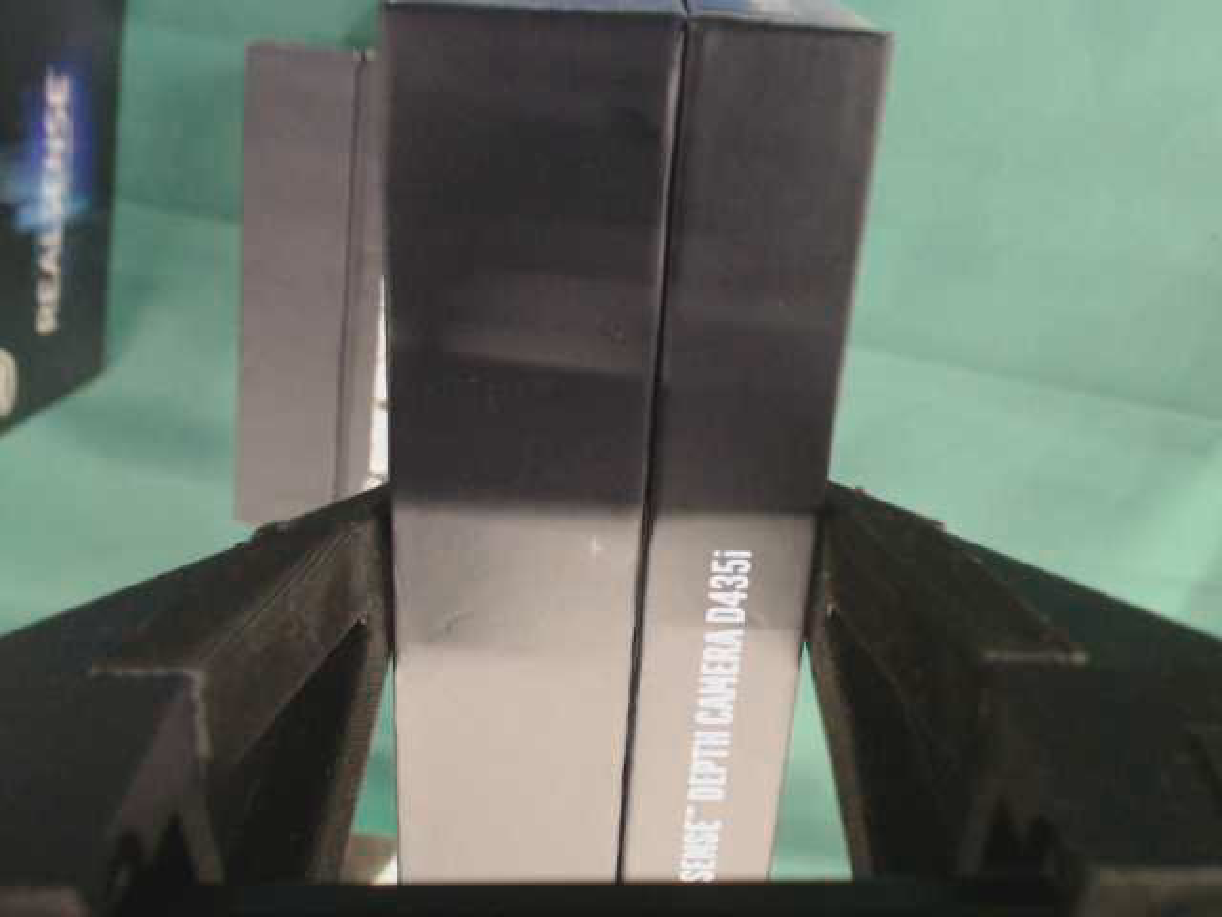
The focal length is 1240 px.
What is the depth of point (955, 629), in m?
0.10
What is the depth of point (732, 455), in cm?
13.8
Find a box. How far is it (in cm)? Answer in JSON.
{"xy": [783, 77], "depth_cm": 11.8}
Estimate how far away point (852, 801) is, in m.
0.13
